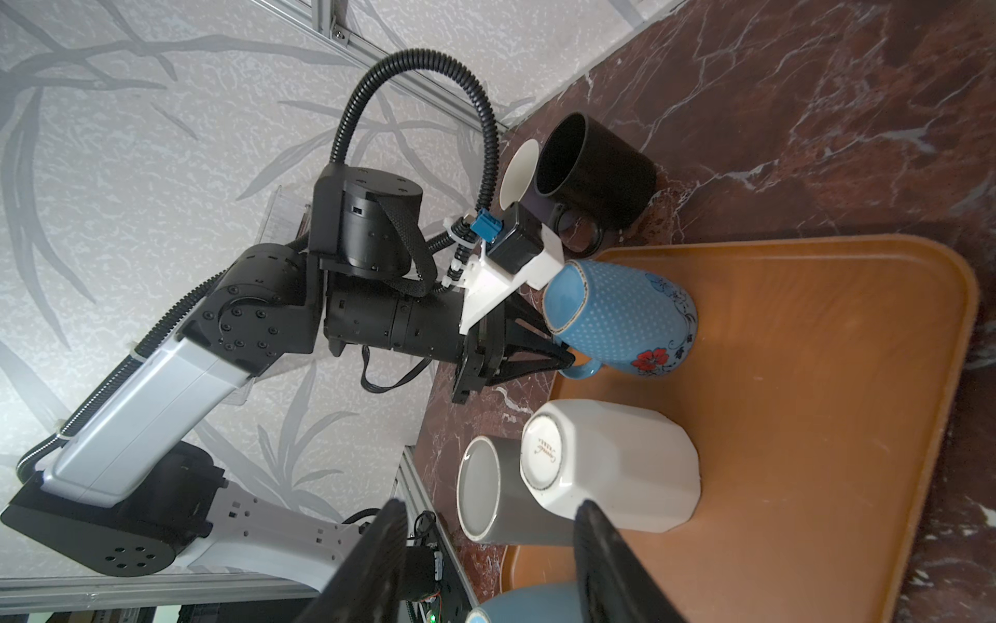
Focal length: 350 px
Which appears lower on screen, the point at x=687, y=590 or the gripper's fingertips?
In the 2D image, the point at x=687, y=590 appears lower than the gripper's fingertips.
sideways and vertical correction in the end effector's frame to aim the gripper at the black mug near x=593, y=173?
It's 10.7 centimeters to the right and 5.0 centimeters up in the gripper's frame.
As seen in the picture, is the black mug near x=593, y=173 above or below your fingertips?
The black mug near x=593, y=173 appears above the fingertips in the picture.
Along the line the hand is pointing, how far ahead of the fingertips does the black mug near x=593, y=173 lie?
Approximately 29.1 centimeters.
